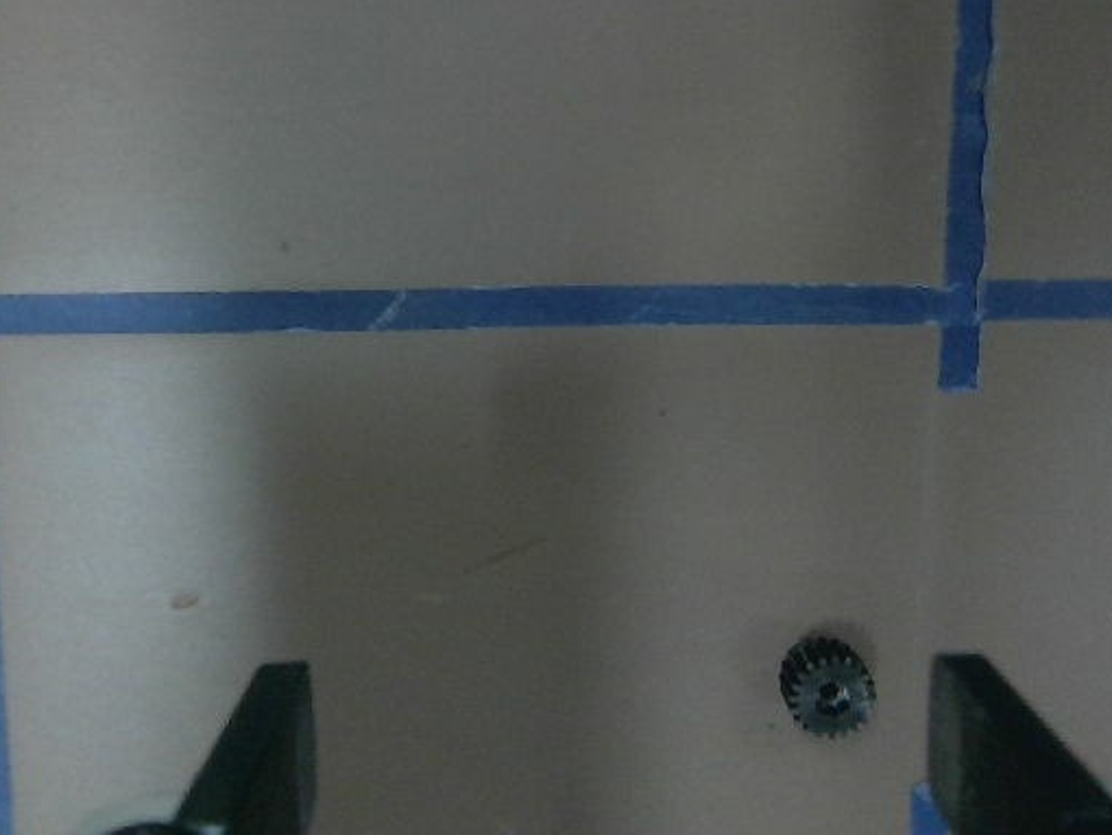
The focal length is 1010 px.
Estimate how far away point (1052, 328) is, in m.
0.247
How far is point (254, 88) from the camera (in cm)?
23.7
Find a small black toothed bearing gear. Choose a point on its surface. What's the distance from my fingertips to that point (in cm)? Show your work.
Where the fingertips would meet: pixel (614, 678), depth ≈ 16.0 cm
Small black toothed bearing gear: pixel (827, 683), depth ≈ 25.5 cm
Forward = object depth − fingertip depth = 25.5 − 16.0 = 9.5 cm
Right of the fingertips ≈ 6.1 cm
Down from the fingertips ≈ 3.5 cm
Total distance = √(forward² + right² + down²) = √(9.5² + 6.1² + 3.5²) = 11.8 cm
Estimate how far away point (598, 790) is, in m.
0.260
